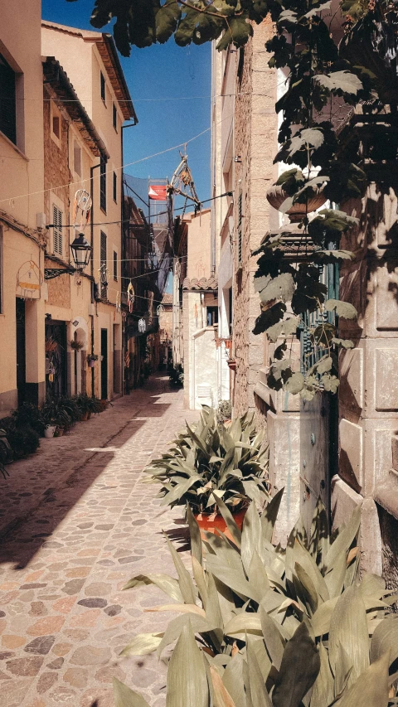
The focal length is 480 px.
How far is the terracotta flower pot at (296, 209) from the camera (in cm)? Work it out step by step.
Edge pixels: (266, 193), (326, 200)
Physical size ≈ 38.9 cm
Size in pixels = √((326 - 266)² + (200 - 193)²) = 60 px
Depth = focal length × physical size / size in pixels = 480 × 38.9 / 60 = 311.2 cm
